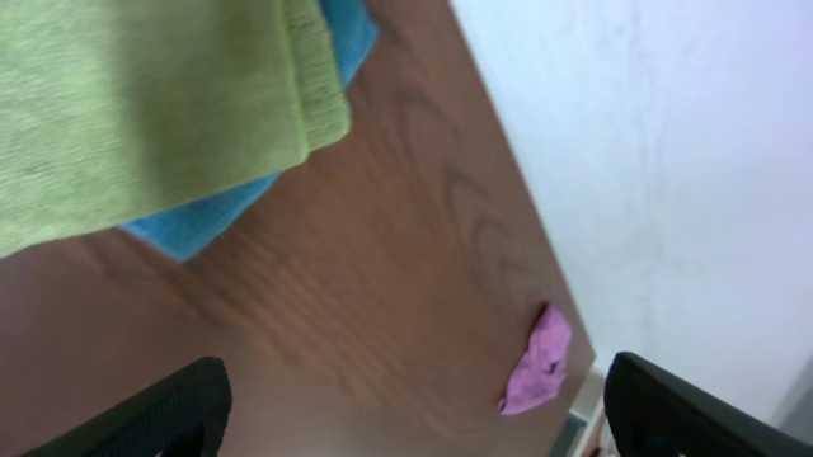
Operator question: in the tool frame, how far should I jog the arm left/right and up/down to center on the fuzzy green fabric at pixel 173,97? left by 10.2 cm / up by 4.5 cm
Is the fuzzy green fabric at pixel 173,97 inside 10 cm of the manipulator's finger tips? no
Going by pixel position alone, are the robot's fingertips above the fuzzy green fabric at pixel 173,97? no
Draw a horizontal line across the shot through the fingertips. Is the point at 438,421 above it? no
